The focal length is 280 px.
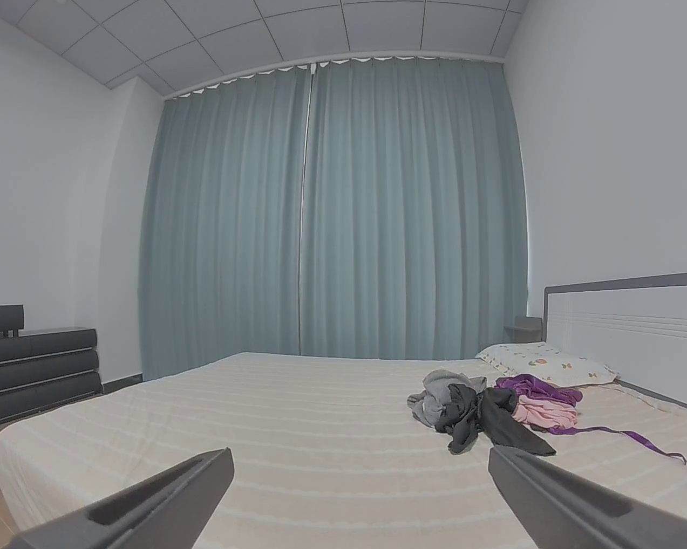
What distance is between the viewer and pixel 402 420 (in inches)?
27.54

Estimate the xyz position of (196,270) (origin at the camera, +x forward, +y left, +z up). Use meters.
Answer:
(2.243, 1.241, 0.061)

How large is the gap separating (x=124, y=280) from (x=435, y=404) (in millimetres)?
2713

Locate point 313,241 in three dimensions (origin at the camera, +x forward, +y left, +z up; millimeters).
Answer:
(2101, 225, 246)

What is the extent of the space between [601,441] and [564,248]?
1260 millimetres

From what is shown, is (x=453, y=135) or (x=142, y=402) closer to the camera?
(x=142, y=402)

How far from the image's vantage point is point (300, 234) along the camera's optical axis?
2.12 m

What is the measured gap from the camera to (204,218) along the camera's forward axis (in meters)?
2.28

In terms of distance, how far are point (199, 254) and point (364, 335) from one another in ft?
5.00

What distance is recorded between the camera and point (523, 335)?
1.66 meters

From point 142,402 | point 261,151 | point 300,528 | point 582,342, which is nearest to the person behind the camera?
point 300,528

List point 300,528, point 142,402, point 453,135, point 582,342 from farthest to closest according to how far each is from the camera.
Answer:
point 453,135 → point 582,342 → point 142,402 → point 300,528

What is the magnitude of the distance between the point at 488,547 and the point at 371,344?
5.647ft

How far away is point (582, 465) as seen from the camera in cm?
37.0

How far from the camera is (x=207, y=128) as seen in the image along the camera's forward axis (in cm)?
239.1

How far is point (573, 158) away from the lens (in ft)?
4.00

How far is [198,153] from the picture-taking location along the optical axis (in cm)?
237.0

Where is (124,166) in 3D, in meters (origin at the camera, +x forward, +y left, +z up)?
(2.161, 1.999, 1.052)

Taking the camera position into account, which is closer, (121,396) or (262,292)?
(121,396)

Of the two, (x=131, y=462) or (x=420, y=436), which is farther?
(x=420, y=436)

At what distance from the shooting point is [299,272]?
2094 millimetres

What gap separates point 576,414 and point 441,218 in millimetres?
1610

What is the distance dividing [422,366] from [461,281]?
30.82 inches
